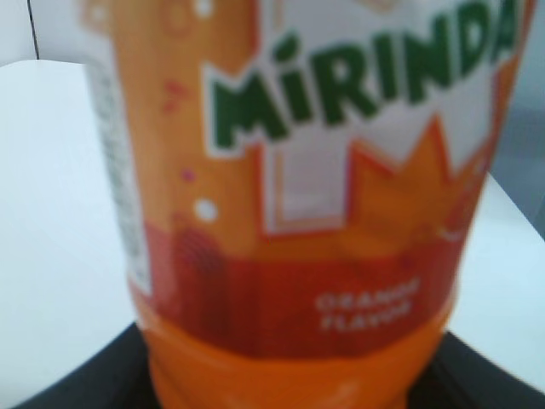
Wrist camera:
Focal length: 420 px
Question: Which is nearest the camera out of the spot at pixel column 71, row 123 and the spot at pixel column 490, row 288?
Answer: spot at pixel column 490, row 288

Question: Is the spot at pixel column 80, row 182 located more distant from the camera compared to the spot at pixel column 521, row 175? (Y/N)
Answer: N

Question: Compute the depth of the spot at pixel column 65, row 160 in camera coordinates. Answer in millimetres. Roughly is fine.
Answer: 348

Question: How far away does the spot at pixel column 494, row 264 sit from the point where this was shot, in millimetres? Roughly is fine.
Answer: 303

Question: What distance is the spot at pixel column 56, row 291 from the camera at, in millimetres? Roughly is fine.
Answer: 241

